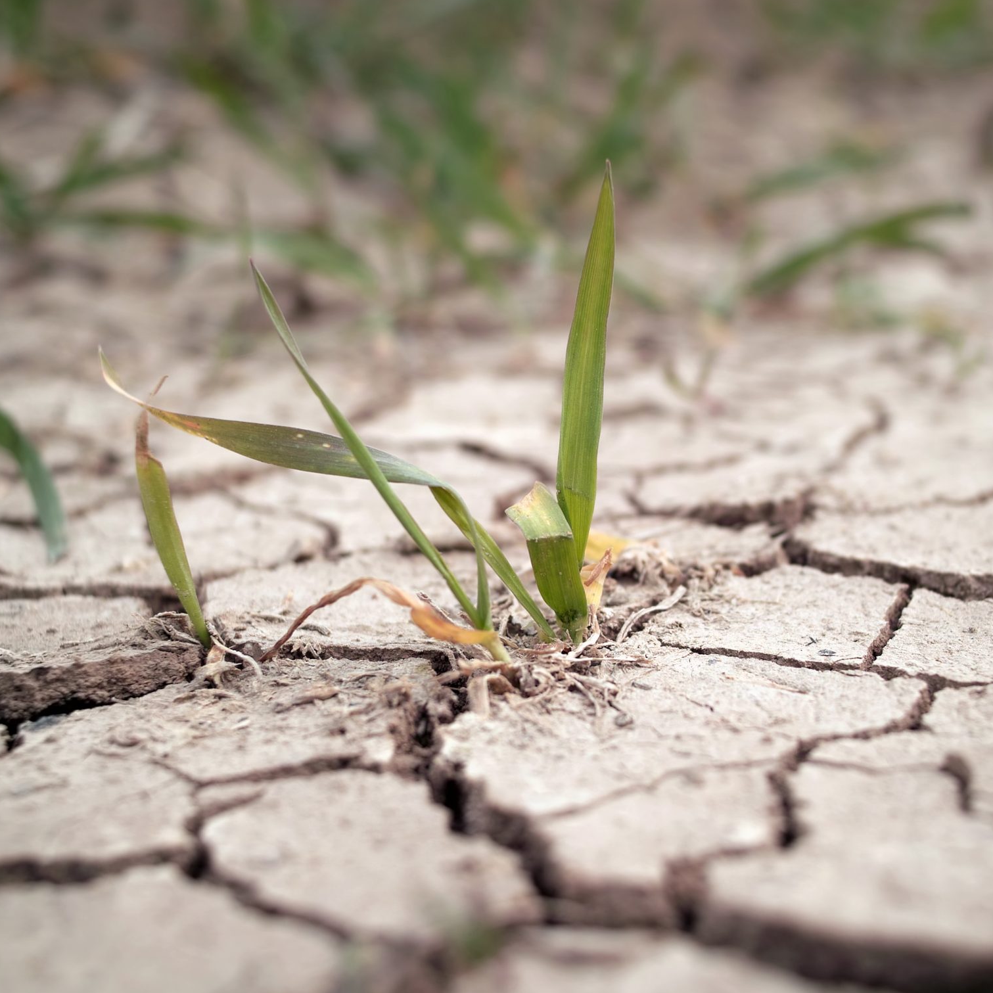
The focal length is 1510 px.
Q1. Does a 70 millimeters opening suffice to grasp the young plant sprout seen at (x=383, y=470) across its width? (yes/no)
A1. no

Q2. How much jaw opening does the curled dried leaf seen at (x=417, y=618) require?
A2. approx. 6 millimeters

Q3. The green leaf seen at (x=340, y=464): how long?
A3. approx. 100 millimeters

